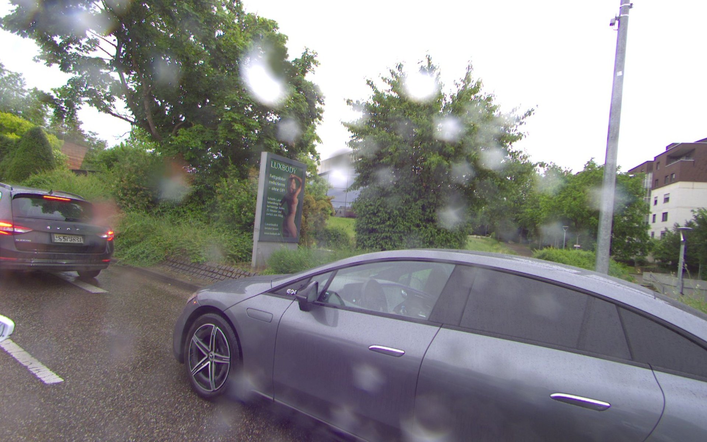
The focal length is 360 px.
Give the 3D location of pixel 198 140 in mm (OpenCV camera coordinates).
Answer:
(-4548, -2539, 10546)

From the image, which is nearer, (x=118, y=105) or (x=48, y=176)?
(x=118, y=105)

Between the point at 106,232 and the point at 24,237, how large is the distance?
101 cm

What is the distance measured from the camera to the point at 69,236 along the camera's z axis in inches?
224

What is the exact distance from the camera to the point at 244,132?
9880mm

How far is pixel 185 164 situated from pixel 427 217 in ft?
25.1

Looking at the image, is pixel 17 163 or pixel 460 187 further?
pixel 17 163

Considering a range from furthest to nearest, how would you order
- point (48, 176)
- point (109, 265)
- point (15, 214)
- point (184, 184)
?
point (48, 176) → point (184, 184) → point (109, 265) → point (15, 214)

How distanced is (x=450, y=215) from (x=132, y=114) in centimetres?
1209

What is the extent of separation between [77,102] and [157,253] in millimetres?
9531

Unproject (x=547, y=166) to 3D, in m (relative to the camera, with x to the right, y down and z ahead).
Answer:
(3.73, -1.20, 7.06)

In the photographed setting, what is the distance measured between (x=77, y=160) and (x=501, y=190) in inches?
2497

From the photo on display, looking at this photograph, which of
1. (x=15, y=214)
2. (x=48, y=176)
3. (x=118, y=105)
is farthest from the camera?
(x=48, y=176)

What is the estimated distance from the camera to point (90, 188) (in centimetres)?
1863

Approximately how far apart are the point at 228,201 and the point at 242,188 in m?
0.64

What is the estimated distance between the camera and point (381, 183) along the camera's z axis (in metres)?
7.81

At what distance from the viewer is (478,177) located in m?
7.45

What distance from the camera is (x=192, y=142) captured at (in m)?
10.2

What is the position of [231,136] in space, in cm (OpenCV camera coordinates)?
(-338, -250, 994)

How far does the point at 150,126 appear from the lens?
11.6 m

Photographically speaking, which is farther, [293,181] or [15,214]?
[293,181]

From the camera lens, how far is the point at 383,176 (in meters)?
7.69

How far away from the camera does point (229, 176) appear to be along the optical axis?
10456 millimetres
